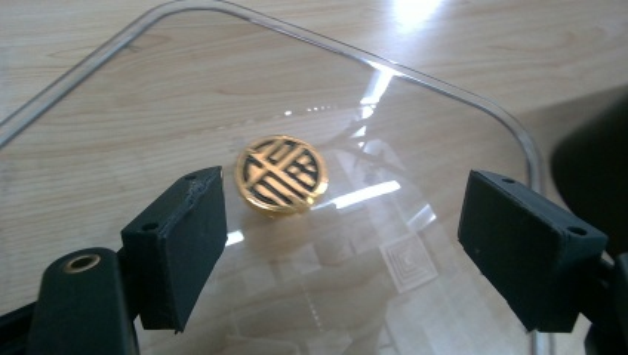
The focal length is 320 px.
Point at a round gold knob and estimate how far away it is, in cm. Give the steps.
Location: (282, 173)
Opposite edges: (236, 174), (326, 174)
Size in the image = 326 - 236 = 90 px
Real size ≈ 3.2 cm
Distance = focal length × real size / size in the image = 320 × 3.2 / 90 = 11.4 cm
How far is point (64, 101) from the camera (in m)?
0.16
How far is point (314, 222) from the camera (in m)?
0.14
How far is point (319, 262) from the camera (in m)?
0.14
